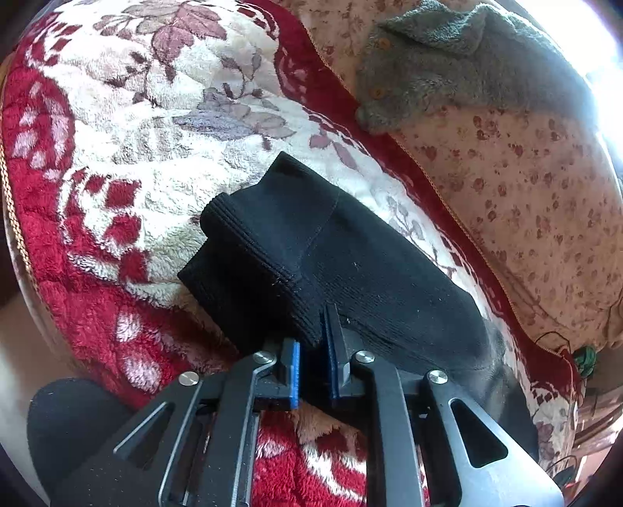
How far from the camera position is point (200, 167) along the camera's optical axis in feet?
0.527

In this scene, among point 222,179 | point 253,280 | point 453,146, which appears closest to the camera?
point 253,280

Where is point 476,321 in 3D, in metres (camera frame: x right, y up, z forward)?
(0.154, -0.061, 0.174)

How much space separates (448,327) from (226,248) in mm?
170

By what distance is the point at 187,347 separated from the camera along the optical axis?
106mm

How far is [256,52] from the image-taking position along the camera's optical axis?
24.2cm

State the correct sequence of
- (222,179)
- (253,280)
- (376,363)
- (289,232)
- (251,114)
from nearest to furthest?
1. (376,363)
2. (253,280)
3. (289,232)
4. (222,179)
5. (251,114)

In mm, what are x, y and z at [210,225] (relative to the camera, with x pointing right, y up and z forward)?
(-45, 14, 103)

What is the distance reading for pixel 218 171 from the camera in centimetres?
16.7

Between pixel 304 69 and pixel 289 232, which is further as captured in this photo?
pixel 304 69

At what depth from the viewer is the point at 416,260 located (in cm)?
17.3

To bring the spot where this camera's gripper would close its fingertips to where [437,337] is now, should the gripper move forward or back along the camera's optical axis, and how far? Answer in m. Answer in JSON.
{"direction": "forward", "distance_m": 0.023}

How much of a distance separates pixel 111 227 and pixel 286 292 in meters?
0.118

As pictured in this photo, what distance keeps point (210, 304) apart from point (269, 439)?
0.270ft

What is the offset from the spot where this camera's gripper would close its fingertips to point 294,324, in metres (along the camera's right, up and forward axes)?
(-0.006, 0.006, -0.034)

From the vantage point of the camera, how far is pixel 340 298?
13.7 cm

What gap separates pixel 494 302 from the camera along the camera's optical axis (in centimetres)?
33.4

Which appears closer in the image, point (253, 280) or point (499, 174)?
point (253, 280)

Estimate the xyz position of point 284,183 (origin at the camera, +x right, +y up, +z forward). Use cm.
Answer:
(-1.6, 4.9, 15.8)

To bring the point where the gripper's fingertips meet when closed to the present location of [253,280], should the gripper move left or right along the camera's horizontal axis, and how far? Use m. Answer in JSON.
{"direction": "left", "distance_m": 0.024}

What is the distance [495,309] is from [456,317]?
270 mm

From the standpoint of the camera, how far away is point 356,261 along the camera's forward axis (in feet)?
0.494

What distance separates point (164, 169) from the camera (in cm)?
14.7

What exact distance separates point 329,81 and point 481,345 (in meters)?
0.447

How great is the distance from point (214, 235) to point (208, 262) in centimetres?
1.5

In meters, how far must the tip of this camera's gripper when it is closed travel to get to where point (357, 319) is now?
0.030
